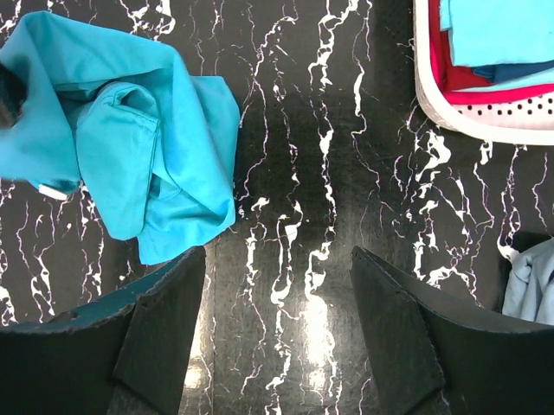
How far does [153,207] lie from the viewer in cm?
38.1

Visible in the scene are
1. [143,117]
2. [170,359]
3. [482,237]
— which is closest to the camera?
[170,359]

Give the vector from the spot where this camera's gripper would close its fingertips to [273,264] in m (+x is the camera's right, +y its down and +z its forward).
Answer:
(-0.006, 0.042, 0.242)

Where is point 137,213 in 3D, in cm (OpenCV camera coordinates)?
(-15.6, 0.3, 36.8)

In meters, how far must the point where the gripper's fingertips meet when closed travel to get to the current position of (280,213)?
0.241

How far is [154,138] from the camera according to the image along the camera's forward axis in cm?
33.4

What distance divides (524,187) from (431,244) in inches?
4.70

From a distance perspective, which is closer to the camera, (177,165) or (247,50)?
(177,165)

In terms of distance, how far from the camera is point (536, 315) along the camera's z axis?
34.5 cm

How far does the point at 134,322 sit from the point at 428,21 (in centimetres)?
32.9

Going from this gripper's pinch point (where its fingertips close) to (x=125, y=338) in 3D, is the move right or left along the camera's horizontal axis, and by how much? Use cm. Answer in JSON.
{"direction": "left", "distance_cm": 3.3}

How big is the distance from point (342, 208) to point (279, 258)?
92 millimetres

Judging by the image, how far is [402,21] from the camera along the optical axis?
37.8cm

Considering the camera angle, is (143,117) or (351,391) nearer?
(143,117)

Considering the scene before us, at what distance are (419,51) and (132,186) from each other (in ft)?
0.995

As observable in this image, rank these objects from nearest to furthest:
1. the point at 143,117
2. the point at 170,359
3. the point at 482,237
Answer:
the point at 170,359, the point at 143,117, the point at 482,237

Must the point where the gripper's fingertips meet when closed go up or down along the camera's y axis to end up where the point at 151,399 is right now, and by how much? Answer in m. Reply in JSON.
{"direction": "down", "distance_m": 0.030}

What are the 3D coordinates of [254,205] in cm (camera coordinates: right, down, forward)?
(-3.0, -0.7, 39.2)

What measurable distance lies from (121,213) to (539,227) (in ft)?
1.504

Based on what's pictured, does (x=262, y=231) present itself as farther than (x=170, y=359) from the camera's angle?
Yes

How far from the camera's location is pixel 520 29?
0.963 ft

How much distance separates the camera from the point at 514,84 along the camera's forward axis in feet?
1.070

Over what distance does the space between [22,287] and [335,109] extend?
0.434 meters

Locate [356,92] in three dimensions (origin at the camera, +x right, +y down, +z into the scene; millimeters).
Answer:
(86, -135, 382)

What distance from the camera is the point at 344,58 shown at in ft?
1.254

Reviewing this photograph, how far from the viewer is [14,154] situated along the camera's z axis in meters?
0.260

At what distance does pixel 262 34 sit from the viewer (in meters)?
0.388
